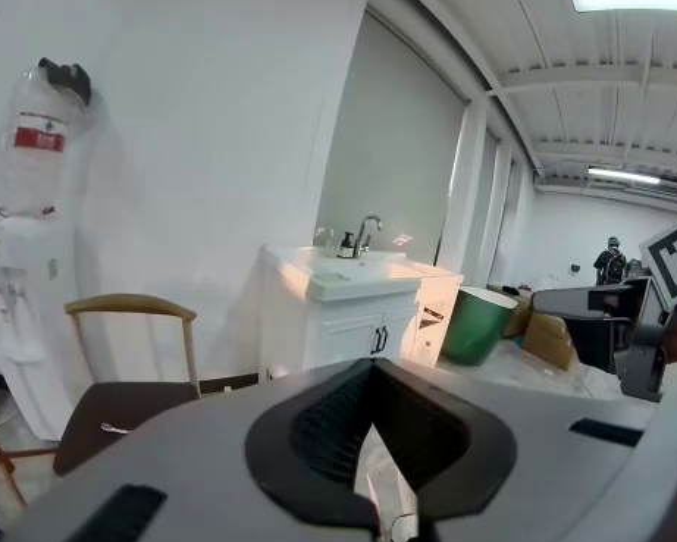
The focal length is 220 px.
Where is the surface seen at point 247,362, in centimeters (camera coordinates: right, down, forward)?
(-49.1, 49.1, 114.5)

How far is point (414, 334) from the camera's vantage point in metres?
1.090

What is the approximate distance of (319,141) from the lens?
3.309 ft

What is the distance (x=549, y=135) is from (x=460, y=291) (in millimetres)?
3516

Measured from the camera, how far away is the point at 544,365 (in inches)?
66.66

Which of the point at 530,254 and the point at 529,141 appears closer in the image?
the point at 529,141

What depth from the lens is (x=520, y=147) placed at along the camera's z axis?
8.522ft

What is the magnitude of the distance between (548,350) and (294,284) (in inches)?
108.28

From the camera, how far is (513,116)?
6.394ft

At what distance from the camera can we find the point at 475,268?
8.995 ft

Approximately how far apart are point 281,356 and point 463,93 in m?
2.931

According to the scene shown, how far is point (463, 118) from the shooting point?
1.875m

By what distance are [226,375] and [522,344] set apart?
306.8 cm

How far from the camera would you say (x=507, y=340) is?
237.0 centimetres

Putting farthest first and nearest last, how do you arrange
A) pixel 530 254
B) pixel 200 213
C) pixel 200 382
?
pixel 530 254
pixel 200 382
pixel 200 213

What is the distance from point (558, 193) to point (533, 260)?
1673mm

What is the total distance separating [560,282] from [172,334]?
5997 mm

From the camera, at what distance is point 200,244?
2.876 feet

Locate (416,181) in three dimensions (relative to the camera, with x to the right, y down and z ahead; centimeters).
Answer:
(65.0, -75.7, 169.2)

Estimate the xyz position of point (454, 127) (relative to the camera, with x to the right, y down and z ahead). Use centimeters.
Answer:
(119.3, -150.8, 182.7)

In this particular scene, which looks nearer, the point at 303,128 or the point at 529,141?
the point at 303,128

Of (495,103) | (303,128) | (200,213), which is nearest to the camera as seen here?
(200,213)

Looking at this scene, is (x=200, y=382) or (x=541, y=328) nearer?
(x=200, y=382)
